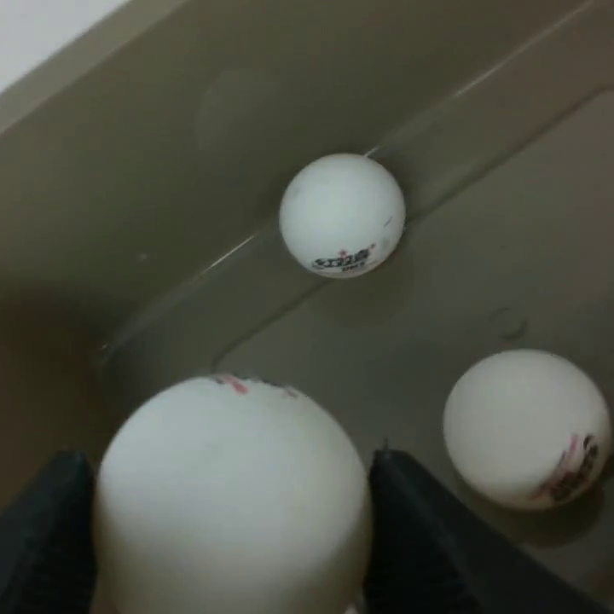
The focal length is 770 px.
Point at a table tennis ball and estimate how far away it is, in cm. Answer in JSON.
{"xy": [232, 500], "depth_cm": 9.8}
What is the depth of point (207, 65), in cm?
22.0
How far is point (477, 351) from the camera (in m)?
0.229
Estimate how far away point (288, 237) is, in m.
0.241
